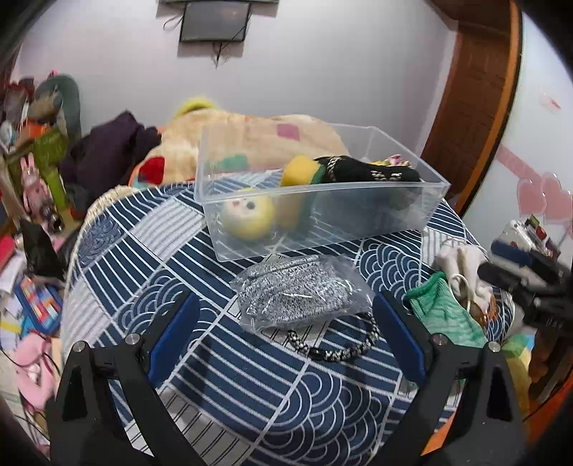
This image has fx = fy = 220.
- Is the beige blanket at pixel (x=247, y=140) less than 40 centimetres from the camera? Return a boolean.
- true
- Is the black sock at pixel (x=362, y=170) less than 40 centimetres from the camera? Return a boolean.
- true
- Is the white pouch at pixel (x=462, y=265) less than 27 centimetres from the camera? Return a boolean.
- true
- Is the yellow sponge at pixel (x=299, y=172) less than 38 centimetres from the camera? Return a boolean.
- true
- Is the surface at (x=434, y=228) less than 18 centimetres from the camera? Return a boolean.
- false
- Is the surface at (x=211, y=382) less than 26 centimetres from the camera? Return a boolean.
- true
